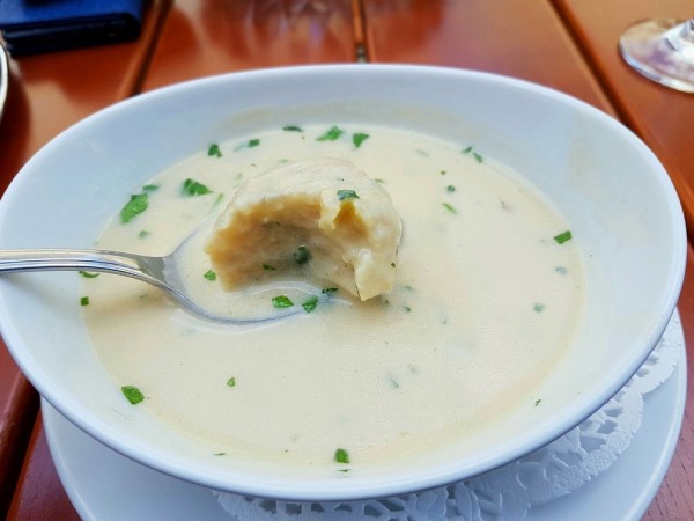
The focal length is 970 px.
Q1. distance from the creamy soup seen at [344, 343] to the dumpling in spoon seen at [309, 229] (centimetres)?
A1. About 3.3 centimeters, straight-line.

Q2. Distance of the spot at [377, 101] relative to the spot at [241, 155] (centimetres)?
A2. Looks like 4.7 centimeters.

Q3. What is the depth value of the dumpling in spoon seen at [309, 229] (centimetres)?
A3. I'd estimate 25.6 centimeters.

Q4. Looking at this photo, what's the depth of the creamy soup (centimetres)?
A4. About 24.4 centimeters.

